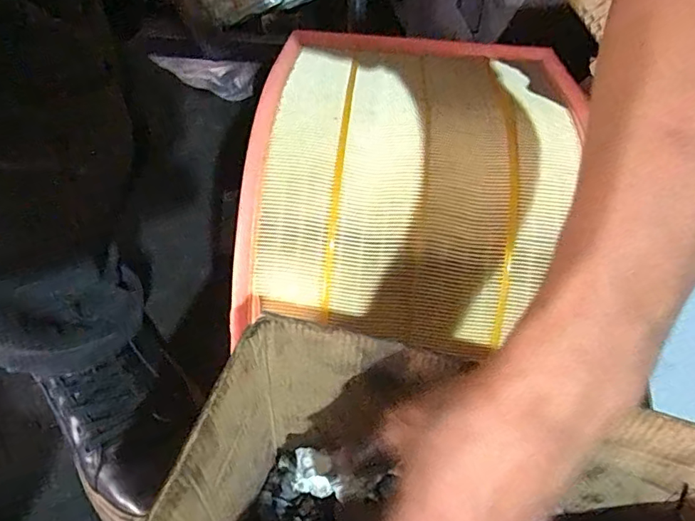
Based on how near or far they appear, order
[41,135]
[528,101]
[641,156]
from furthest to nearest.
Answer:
[41,135], [528,101], [641,156]

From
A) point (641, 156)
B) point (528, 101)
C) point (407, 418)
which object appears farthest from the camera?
point (528, 101)

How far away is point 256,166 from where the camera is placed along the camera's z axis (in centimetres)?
33.8

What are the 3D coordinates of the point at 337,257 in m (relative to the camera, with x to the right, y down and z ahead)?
(-0.007, -0.002, 0.345)

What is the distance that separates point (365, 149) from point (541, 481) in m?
0.232

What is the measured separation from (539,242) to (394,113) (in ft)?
0.449

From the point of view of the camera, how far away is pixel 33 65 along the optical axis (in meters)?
0.464

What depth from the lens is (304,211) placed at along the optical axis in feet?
1.124

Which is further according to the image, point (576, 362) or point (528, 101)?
point (528, 101)

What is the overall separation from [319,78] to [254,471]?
32.6cm

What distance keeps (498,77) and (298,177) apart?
213mm

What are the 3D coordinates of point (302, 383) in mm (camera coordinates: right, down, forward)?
(-28, 79, 321)

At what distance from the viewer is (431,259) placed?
34.2 centimetres

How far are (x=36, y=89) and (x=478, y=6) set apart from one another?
0.509 metres

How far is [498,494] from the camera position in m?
0.200

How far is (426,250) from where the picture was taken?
1.119 ft

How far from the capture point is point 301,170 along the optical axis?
0.346 m

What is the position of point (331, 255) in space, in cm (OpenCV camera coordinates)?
(-1.1, -0.3, 34.4)

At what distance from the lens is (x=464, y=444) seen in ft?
0.673

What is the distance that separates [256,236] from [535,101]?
24.0 centimetres

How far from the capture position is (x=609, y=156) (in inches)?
7.56

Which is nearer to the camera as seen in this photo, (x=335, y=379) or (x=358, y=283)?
(x=335, y=379)

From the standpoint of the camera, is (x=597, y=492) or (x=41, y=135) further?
(x=41, y=135)
